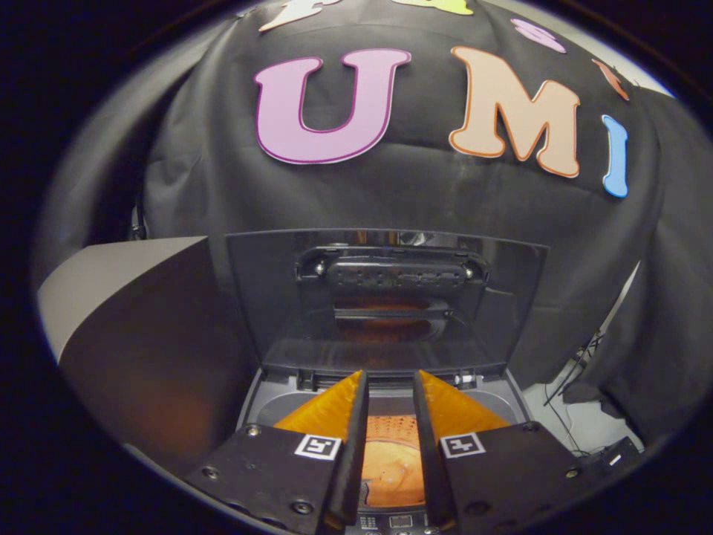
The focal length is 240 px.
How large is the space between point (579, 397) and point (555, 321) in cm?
65.6

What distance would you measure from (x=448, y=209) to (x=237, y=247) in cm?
35.5

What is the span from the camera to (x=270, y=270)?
0.242 m

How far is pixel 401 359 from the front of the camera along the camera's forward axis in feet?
0.919

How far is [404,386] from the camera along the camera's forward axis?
0.277m

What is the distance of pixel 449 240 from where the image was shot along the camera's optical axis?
0.216m

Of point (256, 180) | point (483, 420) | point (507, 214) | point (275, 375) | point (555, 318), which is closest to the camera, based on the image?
point (483, 420)

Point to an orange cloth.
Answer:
(396, 472)

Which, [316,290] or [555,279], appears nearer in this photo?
[316,290]

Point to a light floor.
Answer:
(584,429)

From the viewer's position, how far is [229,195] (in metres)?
0.464

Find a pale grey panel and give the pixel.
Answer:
[117,272]

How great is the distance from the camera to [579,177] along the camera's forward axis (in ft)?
1.068

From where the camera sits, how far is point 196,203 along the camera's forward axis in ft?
1.539

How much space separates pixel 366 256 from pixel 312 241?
54 millimetres

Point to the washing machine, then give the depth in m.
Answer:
(271,406), 0.251 m

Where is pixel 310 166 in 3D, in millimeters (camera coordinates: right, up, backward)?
(-93, 213, -414)

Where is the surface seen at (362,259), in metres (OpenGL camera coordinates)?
(0.006, 0.008, -0.228)

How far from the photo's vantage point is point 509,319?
0.806 feet

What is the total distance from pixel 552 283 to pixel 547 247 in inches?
14.57

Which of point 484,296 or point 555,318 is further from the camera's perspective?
point 555,318
